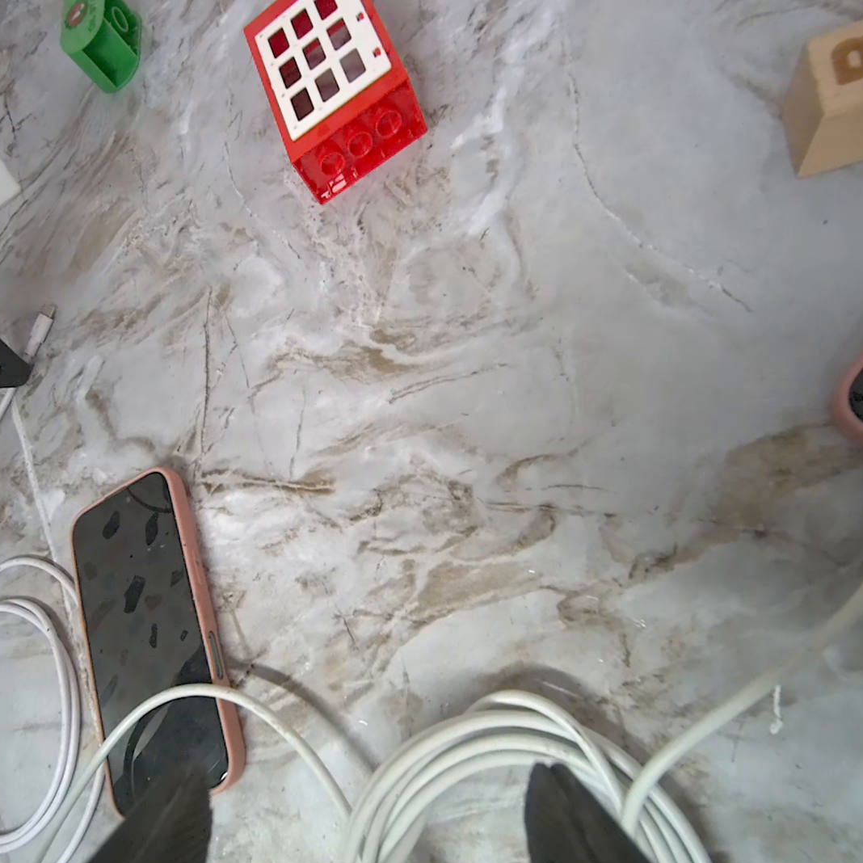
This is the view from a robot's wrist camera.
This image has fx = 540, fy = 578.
how do i move the hand so it points straight at the red block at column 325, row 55, left/right and up/down
Answer: Jog 24 millimetres to the left and 142 millimetres up.
Along the line the hand is pointing, how far ahead of the fingertips does the red block lie?
Answer: Roughly 255 millimetres.
